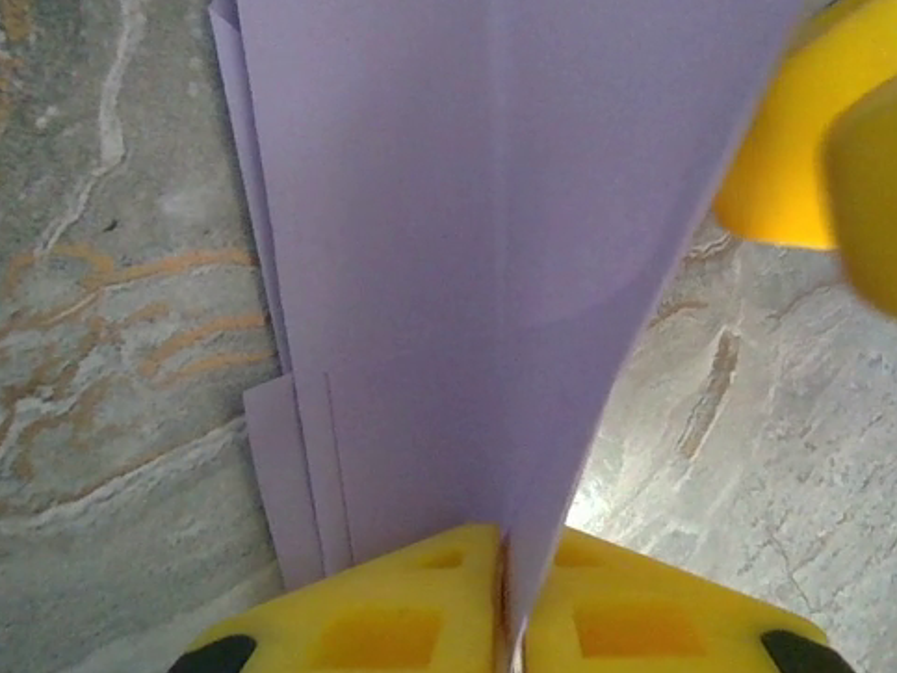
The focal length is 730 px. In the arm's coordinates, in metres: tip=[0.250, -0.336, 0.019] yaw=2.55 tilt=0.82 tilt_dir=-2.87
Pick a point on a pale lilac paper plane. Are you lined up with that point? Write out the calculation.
Pale lilac paper plane: pixel (515, 43)
Spot straight below the gripper: (483, 555)
Error right in the image ≈ 0.005 m
Error up in the image ≈ 0.072 m
Image right, in the arm's axes = (cos(yaw), sin(yaw)) = (cos(2.55), sin(2.55)) = (-0.830, 0.558)
Image up, in the arm's axes = (-sin(yaw), cos(yaw)) = (-0.558, -0.830)
Move = error right × image right + error up × image up = 0.005 × (-0.830, 0.558) + 0.072 × (-0.558, -0.830) = (-0.044, -0.057) m
Goal = tip + move = (0.250, -0.336) + (-0.044, -0.057) = (0.206, -0.393) m
Length of the move = √((-0.044)² + (-0.057)²) = 0.072 m
Lined up (within 0.02 m)? 0.072 ≥ 0.02, so no
